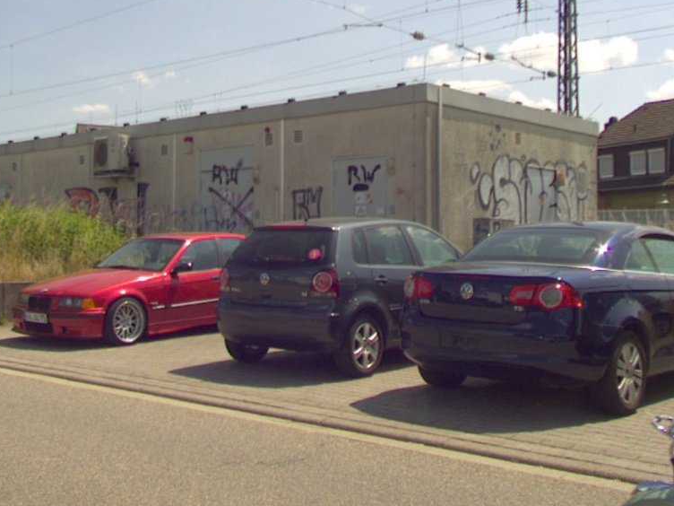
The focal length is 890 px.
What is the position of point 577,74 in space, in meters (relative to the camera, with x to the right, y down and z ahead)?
(8.15, -5.95, 31.22)

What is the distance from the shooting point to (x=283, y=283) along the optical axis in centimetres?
831

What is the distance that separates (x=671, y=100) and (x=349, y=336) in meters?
40.9

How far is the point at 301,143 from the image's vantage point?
15700 millimetres

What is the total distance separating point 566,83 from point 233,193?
18.2m

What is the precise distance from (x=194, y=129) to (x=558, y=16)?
17.9 metres

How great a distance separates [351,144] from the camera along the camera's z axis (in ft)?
49.3

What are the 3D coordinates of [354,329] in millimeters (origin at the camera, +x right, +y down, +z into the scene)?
(150, 670, 8214)

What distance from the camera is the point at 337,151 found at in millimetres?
15196

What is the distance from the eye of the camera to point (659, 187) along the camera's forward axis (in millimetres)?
38696

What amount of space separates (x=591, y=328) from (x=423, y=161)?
25.8 ft

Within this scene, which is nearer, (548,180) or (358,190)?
(358,190)

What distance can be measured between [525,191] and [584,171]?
8.23 ft

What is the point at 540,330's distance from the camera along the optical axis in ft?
21.5

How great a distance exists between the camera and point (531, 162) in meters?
16.7

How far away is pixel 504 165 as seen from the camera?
15.9 metres

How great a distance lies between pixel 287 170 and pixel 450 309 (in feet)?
30.3

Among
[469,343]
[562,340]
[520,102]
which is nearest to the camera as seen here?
[562,340]

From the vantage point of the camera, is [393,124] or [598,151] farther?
[598,151]

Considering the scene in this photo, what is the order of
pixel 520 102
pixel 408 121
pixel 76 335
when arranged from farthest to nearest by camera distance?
pixel 520 102 > pixel 408 121 > pixel 76 335

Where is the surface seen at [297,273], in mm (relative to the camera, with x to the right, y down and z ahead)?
(-368, 176, 8179)

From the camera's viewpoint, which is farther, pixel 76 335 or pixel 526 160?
pixel 526 160

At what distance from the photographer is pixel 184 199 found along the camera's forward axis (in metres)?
17.8
